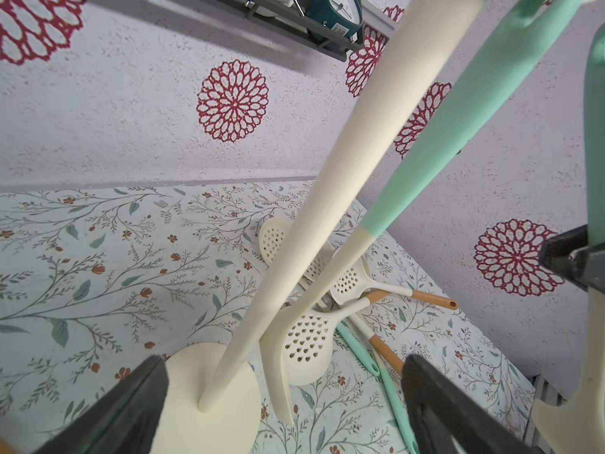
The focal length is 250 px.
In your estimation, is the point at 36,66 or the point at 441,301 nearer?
the point at 36,66

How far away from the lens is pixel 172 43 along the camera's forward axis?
0.403 metres

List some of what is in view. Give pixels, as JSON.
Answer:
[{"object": "cream kitchen utensil rack", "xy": [338, 196]}]

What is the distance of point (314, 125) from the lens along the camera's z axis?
723 mm

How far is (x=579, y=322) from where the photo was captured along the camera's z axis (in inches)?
22.42

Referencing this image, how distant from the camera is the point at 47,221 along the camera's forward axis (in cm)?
36.6

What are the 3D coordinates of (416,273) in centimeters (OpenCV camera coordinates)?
(30.0, 11.7, 69.3)

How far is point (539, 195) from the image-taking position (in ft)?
1.905

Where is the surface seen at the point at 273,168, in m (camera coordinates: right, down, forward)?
(-0.087, -0.159, 0.738)

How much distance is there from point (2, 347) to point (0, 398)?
52 millimetres

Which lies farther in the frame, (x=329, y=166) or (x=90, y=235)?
(x=90, y=235)

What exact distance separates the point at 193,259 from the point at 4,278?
0.736ft

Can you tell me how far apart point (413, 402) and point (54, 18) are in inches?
20.53

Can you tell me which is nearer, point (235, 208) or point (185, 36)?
point (185, 36)

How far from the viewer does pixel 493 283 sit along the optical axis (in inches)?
26.24

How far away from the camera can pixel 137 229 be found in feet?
1.388

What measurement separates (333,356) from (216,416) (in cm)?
19.7

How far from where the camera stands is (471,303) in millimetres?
709
